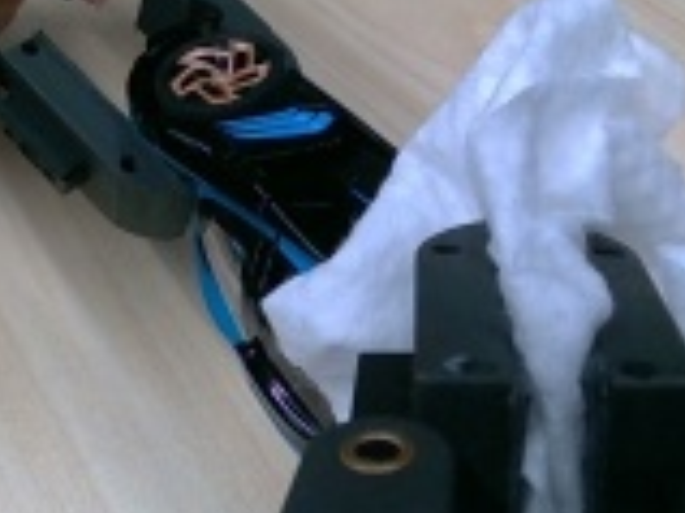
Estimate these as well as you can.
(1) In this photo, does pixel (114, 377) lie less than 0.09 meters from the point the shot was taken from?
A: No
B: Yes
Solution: A
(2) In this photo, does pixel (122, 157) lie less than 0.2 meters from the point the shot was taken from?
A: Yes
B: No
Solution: A
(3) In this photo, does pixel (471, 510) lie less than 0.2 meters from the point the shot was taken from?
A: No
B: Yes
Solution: B
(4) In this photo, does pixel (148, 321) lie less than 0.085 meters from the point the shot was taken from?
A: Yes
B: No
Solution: B
